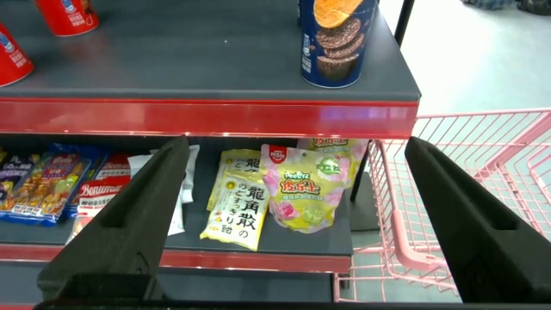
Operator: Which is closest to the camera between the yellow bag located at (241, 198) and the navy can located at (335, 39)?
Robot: navy can
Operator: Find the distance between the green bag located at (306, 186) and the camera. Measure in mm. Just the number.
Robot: 548
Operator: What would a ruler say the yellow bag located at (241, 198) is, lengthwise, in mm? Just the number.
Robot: 172
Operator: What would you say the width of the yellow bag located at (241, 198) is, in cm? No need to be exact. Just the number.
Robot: 12
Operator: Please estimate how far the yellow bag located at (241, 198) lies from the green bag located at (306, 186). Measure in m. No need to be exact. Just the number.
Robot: 0.18
